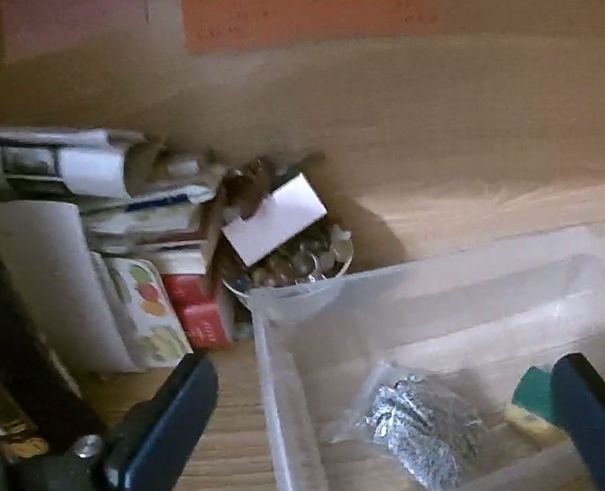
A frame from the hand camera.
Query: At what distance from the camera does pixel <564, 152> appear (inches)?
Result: It's 13.7 inches away.
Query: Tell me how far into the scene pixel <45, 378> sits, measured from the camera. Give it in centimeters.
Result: It's roughly 19.9 centimeters from the lens.
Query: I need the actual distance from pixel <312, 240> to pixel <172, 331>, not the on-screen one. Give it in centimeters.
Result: Looks like 12.6 centimeters.
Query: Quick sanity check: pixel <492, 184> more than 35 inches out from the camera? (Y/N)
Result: N
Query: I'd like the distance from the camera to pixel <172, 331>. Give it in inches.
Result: Pixel <172, 331> sits about 11.4 inches away.
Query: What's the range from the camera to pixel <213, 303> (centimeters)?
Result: Close to 29.2 centimeters.
